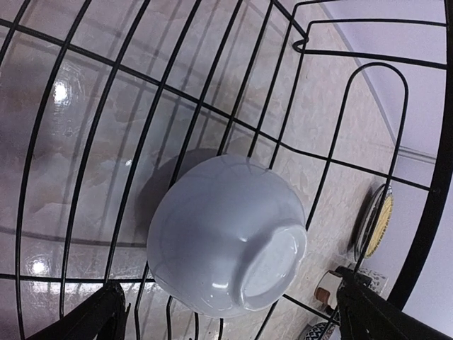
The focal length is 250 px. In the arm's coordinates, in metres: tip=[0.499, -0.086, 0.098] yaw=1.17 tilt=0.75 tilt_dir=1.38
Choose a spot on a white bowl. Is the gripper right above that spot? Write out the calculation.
White bowl: pixel (227, 236)
Going straight down, the gripper lands at: (187, 261)
Offset right in the picture ≈ 0.017 m
Offset up in the picture ≈ 0.013 m
Picture right, in the arm's axes = (cos(yaw), sin(yaw)) = (cos(1.17), sin(1.17)) = (0.390, 0.921)
Picture up, in the arm's axes = (-sin(yaw), cos(yaw)) = (-0.921, 0.390)
Move = offset right × picture right + offset up × picture up = 0.017 × (0.390, 0.921) + 0.013 × (-0.921, 0.390) = (-0.005, 0.021) m
Goal = tip + move = (0.499, -0.086) + (-0.005, 0.021) = (0.494, -0.065) m
Length of the move = √((-0.005)² + 0.021²) = 0.022 m
Lined up (within 0.02 m)? 0.022 ≥ 0.02, so no
